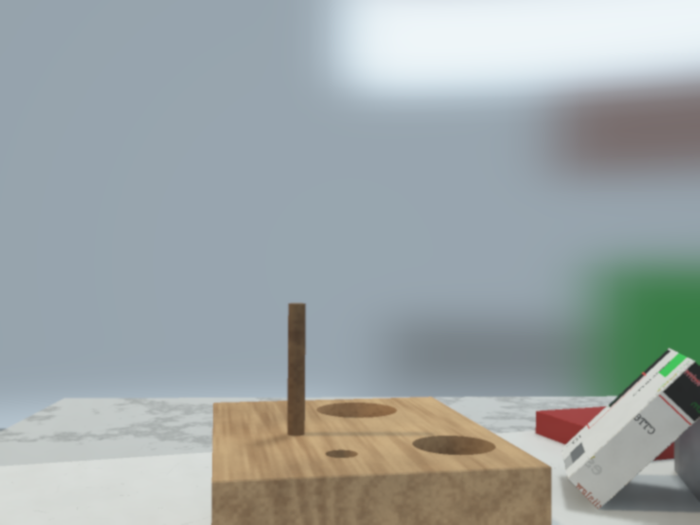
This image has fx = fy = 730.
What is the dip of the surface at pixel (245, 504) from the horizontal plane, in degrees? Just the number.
90
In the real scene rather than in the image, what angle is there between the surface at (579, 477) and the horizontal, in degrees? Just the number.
90
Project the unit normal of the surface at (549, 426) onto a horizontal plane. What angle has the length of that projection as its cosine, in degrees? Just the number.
0
